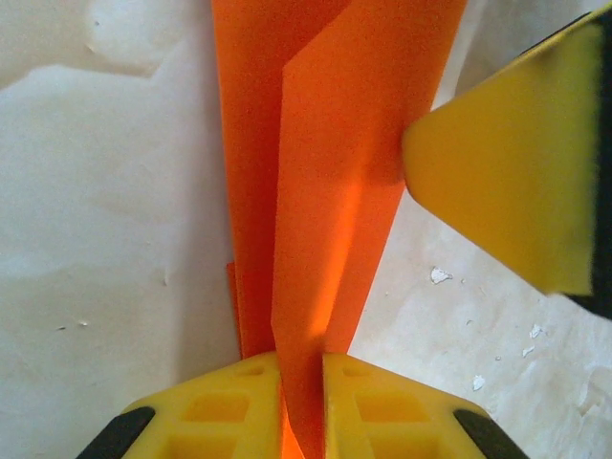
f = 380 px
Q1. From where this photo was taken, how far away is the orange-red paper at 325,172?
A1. 8.6 cm

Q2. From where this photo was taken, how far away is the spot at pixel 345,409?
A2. 6.4 cm

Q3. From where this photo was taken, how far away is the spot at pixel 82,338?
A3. 7.0 cm

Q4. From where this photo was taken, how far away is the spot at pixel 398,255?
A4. 11.6 cm

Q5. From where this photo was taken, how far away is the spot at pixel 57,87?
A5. 6.4 cm

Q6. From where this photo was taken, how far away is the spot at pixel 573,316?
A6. 19.6 cm

